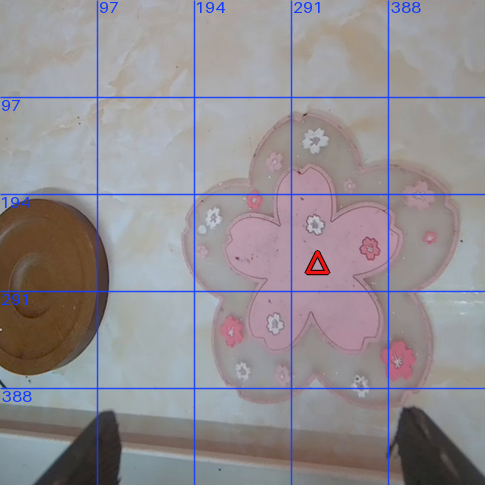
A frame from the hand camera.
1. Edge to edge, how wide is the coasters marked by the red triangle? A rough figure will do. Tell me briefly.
14 cm or so.
